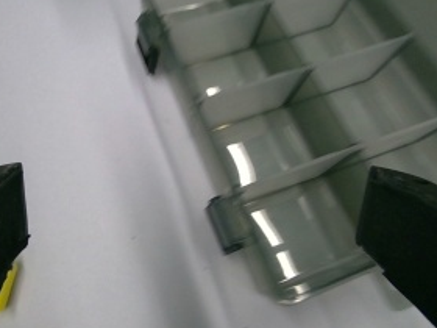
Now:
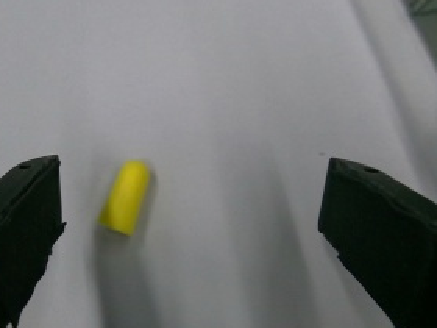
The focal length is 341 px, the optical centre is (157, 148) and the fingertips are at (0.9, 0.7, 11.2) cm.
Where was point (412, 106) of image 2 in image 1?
[193, 197]
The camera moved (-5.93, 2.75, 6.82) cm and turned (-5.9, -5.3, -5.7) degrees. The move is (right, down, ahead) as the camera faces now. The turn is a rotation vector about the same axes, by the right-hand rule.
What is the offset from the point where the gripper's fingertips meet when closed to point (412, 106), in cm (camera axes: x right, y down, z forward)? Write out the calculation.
Same point in image 1: (193, 197)
Lens distortion: small
Without the rotation = (193, 197) rotated by (5.9, 5.3, 5.7) degrees = (221, 167)
Disparity in x = 221 - 412 = -191 px
Pixels from centre = 221 - 157 = 64 px
Depth = (focal length * move right - pixels from centre * move ahead) / disparity = (341 * (-5.93) - 64 * 6.82) / (-191) = (-2022.13 - 436.48) / (-191) = -2458.61 / (-191) = 12.9 cm
Right of the camera ~ 9.8 cm
Down from the camera ~ -1.6 cm
Offset = (right, down, depth) - fingertips = (9.8, -1.6, 12.9) - (0.9, 0.7, 11.2) = (8.9, -2.3, 1.7) cm
Between the fingers? no
